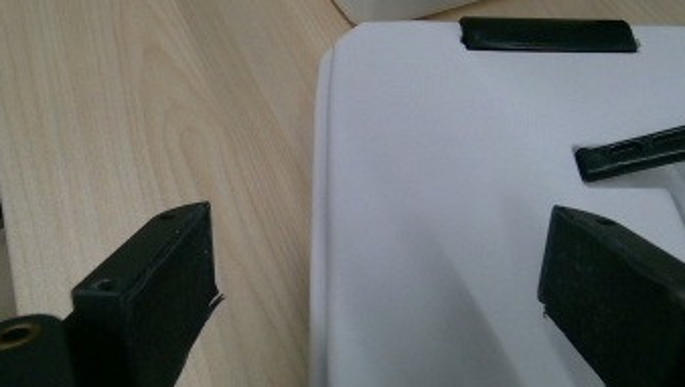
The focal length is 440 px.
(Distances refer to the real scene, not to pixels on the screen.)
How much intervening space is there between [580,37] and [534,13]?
0.06 metres

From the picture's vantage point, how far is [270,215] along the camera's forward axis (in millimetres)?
164

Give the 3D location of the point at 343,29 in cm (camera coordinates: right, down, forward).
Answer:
(0.0, -7.9, 21.1)

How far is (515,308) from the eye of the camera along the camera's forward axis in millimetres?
123

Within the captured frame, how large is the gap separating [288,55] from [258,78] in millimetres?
19

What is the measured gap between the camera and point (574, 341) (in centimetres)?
8.7

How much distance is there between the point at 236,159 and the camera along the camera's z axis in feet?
0.57

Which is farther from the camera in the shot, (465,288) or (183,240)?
(465,288)

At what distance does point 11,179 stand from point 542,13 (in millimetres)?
251

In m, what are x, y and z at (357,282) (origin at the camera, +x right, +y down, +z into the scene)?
(0.004, 0.025, 0.125)

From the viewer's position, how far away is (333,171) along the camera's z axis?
142mm

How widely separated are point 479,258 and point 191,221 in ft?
0.27

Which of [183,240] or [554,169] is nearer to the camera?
[183,240]

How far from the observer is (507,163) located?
0.15 m

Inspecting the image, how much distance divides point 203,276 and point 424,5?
0.17 meters

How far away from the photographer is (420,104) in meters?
0.16

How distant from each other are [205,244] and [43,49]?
0.17 metres

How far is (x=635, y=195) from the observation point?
0.14 meters

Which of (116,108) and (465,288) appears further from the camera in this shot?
(116,108)

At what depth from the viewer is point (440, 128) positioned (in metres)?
0.15

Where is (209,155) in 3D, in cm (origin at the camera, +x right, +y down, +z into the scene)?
(-5.3, -1.5, 17.5)

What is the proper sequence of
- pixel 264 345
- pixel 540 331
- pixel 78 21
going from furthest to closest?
pixel 78 21 → pixel 264 345 → pixel 540 331

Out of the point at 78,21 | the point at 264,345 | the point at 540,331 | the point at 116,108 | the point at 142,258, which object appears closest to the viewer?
the point at 142,258
